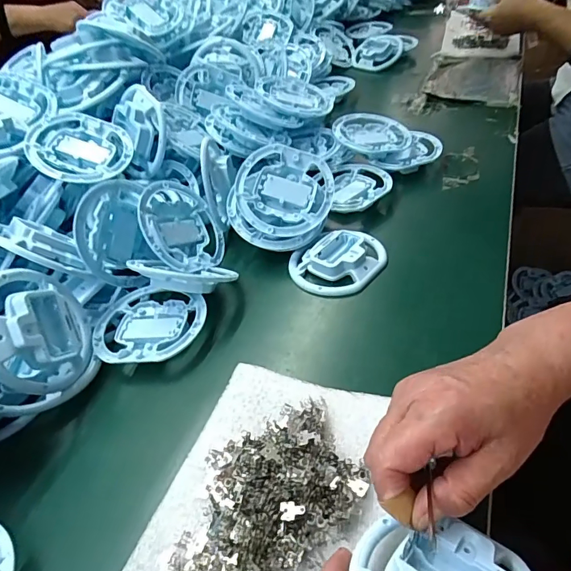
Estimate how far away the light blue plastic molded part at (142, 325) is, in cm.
42.0
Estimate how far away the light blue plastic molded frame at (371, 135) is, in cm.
60.2
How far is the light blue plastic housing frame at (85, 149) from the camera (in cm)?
49.3
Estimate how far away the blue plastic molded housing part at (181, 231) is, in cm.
47.6
